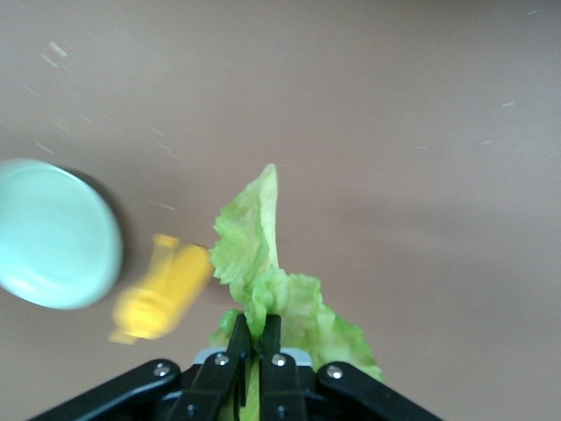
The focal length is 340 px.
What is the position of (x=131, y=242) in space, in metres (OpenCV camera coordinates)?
(-0.205, 0.041, 0.458)

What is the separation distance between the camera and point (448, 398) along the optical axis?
1.532 feet

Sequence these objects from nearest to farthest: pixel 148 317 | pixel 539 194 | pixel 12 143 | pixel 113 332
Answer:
1. pixel 148 317
2. pixel 539 194
3. pixel 12 143
4. pixel 113 332

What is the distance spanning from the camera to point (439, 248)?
16.53 inches

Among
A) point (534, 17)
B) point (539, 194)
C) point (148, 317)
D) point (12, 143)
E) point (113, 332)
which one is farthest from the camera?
point (113, 332)

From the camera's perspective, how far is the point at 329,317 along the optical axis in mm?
163

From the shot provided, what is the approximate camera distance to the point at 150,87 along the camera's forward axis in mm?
408

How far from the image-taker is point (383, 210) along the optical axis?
41.5cm

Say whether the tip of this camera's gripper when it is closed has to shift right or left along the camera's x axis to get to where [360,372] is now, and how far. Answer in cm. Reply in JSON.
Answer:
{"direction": "right", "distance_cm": 3.6}

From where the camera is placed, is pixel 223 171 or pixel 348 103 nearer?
pixel 348 103

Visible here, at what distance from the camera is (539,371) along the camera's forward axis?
444 mm

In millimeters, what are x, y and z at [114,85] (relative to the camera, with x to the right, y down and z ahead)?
(-206, -155, 412)

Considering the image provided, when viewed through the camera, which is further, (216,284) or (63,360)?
(63,360)

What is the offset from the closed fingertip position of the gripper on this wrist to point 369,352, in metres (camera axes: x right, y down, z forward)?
(0.054, 0.010, 0.003)

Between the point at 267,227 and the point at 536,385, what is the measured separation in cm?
48.9

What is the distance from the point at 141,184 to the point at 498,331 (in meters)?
0.501

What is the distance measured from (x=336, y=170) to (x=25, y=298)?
456 mm

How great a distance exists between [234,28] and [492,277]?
433 millimetres

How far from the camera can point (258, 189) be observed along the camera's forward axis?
0.193m

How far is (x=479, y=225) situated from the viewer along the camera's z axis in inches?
16.09

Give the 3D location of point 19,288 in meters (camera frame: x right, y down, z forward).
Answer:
(-0.366, 0.106, 0.467)

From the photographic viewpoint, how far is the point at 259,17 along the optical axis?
379 millimetres

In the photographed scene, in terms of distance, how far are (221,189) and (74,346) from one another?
0.341 meters

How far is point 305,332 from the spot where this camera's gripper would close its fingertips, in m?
0.022

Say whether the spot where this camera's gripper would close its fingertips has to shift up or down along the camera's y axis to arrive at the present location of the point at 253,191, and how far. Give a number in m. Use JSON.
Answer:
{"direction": "up", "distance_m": 0.071}

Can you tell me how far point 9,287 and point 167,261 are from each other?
0.734ft

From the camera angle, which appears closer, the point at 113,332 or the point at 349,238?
the point at 349,238
